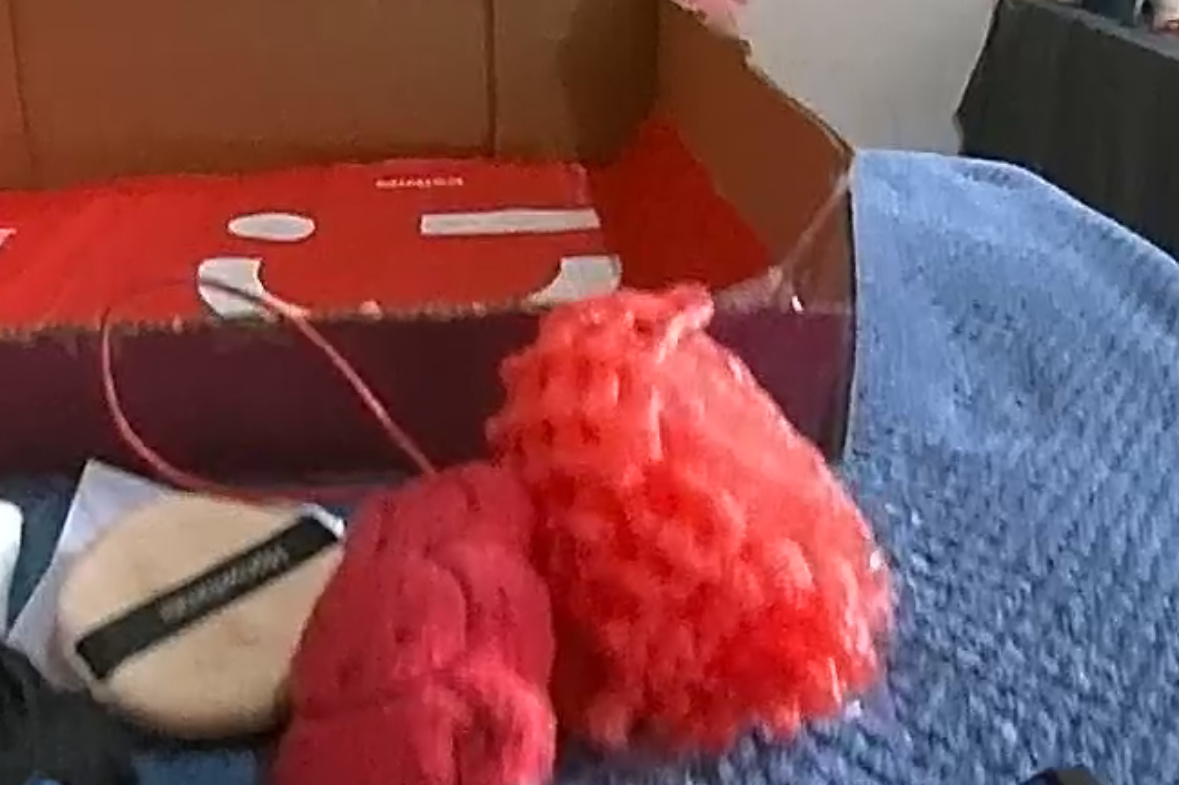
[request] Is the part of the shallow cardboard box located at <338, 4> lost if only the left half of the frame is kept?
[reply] No.
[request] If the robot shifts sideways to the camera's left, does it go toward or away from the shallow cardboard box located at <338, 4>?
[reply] Toward.
